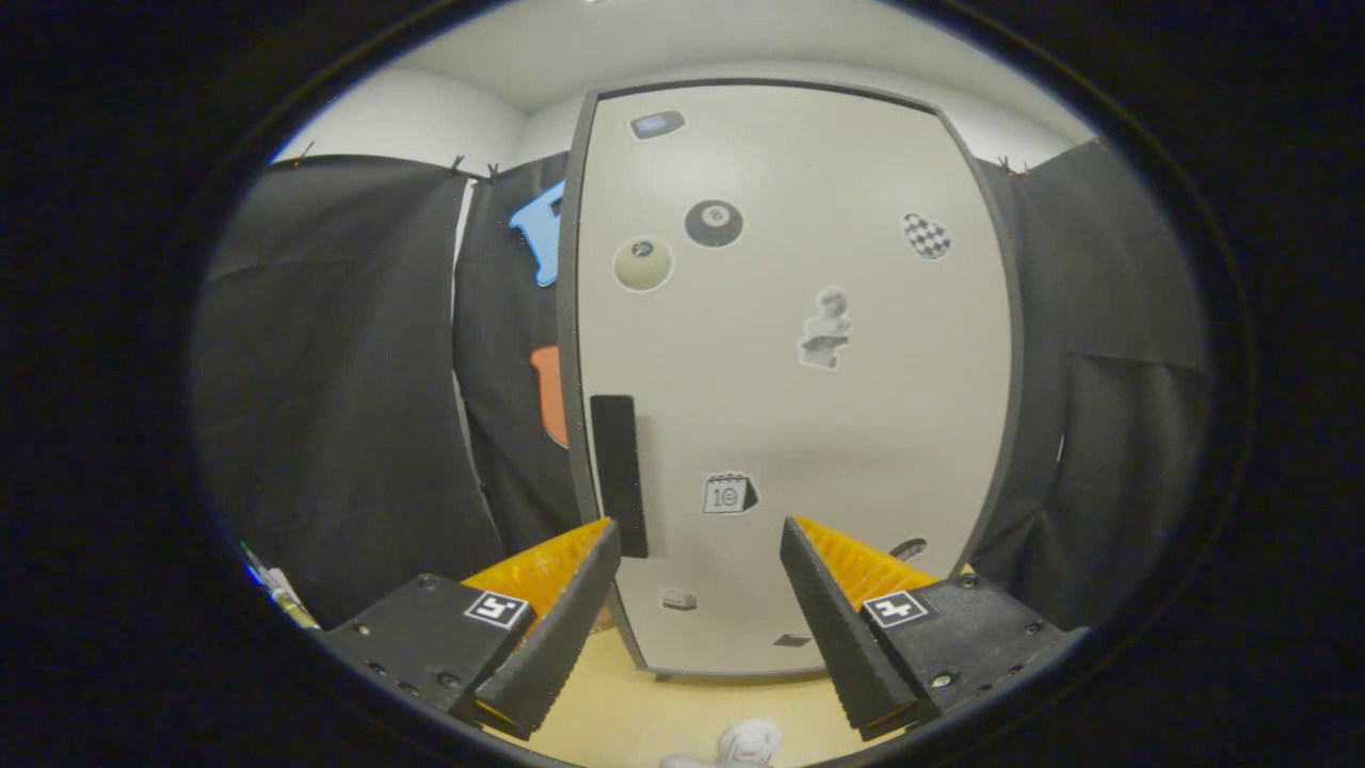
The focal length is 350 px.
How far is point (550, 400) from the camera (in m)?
0.942
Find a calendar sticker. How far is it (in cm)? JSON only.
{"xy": [728, 493], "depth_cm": 26.6}
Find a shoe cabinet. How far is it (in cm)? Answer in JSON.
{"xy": [788, 373], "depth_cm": 24.1}
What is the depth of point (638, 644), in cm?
33.8
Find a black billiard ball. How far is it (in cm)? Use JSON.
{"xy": [712, 224], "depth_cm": 22.7}
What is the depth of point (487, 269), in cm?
91.0
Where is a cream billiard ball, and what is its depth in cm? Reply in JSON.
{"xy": [643, 262], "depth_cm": 24.1}
